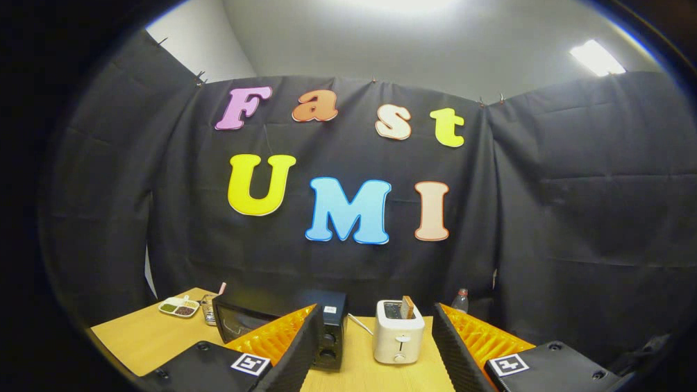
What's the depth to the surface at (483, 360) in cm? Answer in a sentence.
It's roughly 5.5 cm from the lens.
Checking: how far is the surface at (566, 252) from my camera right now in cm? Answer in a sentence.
The camera is 46.8 cm from the surface at (566, 252).
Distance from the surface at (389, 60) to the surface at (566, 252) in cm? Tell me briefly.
Estimated: 200.2 cm.
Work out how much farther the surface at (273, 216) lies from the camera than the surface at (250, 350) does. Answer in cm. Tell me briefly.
by 86.1 cm
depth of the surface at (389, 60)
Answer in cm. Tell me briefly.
Depth: 158.9 cm.
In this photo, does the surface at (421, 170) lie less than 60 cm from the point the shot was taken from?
Nope.
